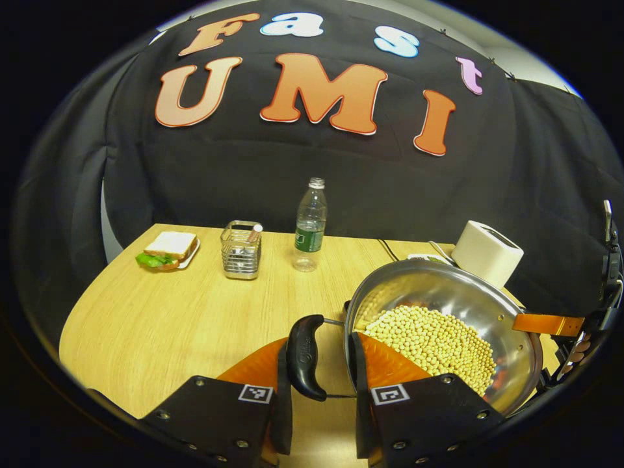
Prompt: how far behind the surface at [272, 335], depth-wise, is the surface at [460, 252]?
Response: Approximately 0.24 metres.

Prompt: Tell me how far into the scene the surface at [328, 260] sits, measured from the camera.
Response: Approximately 0.53 metres.

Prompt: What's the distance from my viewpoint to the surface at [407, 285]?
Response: Approximately 0.25 metres.

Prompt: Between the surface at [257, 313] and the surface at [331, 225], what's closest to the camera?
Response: The surface at [257, 313].

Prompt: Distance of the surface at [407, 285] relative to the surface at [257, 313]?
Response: Approximately 0.25 metres.

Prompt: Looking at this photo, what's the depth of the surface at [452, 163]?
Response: Approximately 0.62 metres.

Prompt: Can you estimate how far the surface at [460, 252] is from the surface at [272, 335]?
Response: Approximately 0.59 metres.

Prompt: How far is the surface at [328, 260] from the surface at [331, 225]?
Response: Approximately 0.25 metres.

